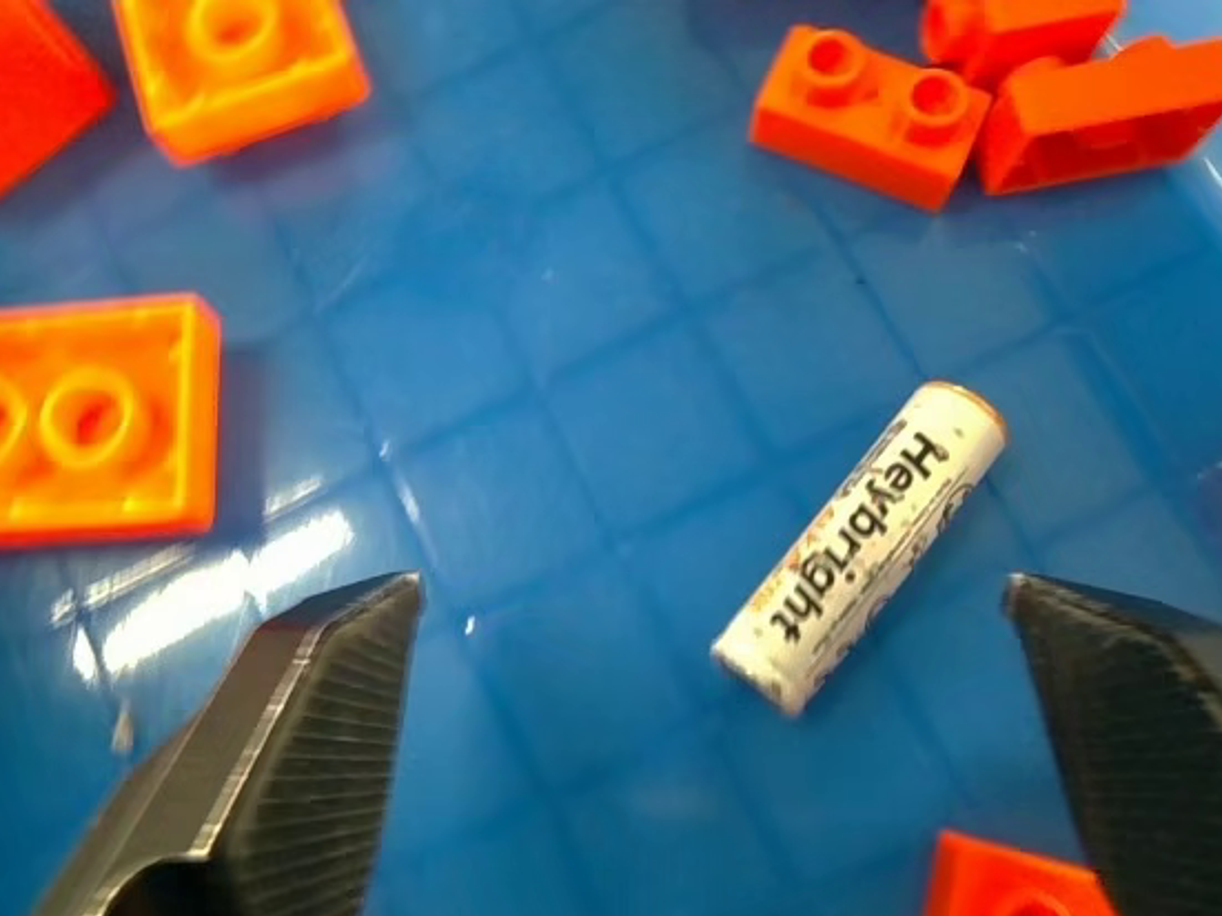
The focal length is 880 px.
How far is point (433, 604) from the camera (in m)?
0.13
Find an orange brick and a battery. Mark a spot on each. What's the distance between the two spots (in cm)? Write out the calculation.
Orange brick: at (41, 422), depth ≈ 12.0 cm
Battery: at (937, 449), depth ≈ 11.8 cm
Gap across the image ≈ 12.3 cm
Depth gap = 12.0 - 11.8 = 0.2 cm
Straight-line distance = √(gap across the image² + depth gap²) = √(12.3² + 0.2²) = 12.3 cm
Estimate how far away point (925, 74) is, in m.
0.13
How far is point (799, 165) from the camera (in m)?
0.14
